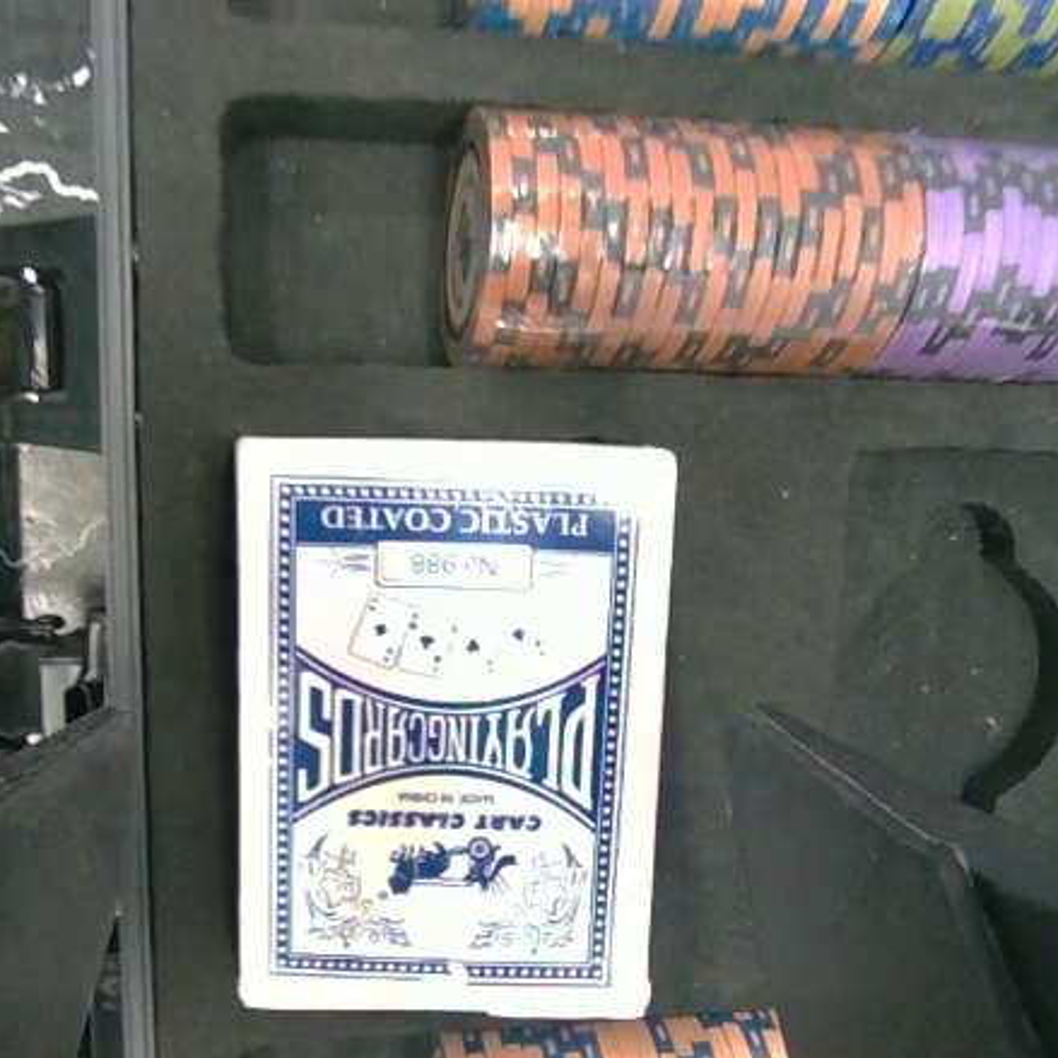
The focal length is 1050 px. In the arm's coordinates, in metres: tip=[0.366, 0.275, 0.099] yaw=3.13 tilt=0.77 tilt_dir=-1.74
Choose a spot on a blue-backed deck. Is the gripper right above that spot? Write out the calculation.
Blue-backed deck: pixel (454, 582)
Going straight down, the gripper lands at: (379, 692)
Gap right in the picture ~ 0.012 m
Gap up in the picture ~ 0.017 m
Picture right, in the arm's axes = (cos(yaw), sin(yaw)) = (cos(3.13), sin(3.13)) = (-1.000, 0.012)
Picture up, in the arm's axes = (-sin(yaw), cos(yaw)) = (-0.012, -1.000)
Move = gap right * picture right + gap up * picture up = 0.012 * (-1.000, 0.012) + 0.017 * (-0.012, -1.000) = (-0.012, -0.017) m
Target = tip + move = (0.366, 0.275) + (-0.012, -0.017) = (0.354, 0.258) m
Distance to move = sqrt((-0.012)**2 + (-0.017)**2) = 0.021 m
Lined up (within 0.02 m)? 0.021 >= 0.02, so no
